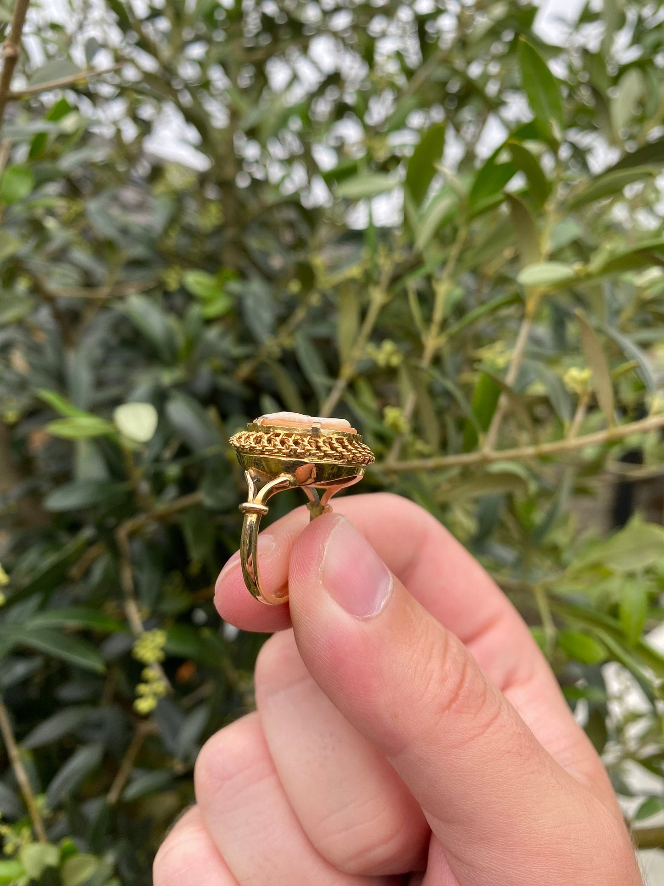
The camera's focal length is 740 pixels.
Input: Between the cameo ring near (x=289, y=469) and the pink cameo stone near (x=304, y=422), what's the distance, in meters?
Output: about 0.007 meters
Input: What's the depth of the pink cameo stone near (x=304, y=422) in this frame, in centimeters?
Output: about 10.1 centimeters
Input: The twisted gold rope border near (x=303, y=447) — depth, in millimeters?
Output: about 97 millimeters
